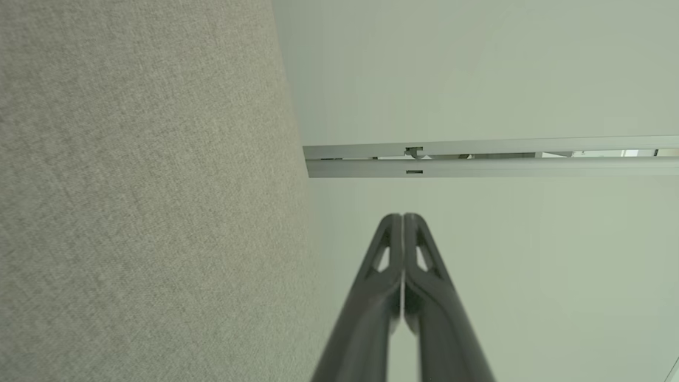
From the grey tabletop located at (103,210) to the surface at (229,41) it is 17 centimeters.
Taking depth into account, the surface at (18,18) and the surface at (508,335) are 110 centimeters apart.
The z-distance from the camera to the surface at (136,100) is 20 centimeters.
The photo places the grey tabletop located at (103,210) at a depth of 18 centimeters.
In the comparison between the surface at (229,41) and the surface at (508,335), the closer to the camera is the surface at (229,41).
